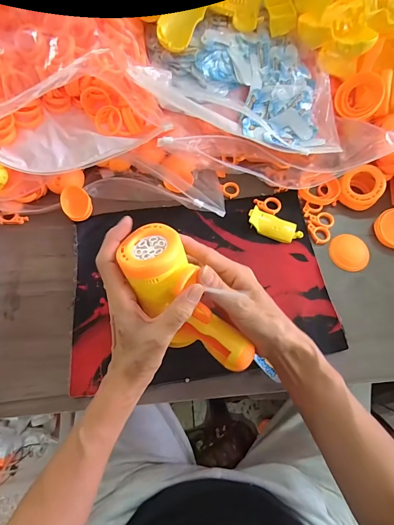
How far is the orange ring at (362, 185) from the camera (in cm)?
45.2
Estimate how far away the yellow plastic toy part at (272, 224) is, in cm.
42.6
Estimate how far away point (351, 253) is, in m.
0.422
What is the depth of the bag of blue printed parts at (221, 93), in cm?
41.5
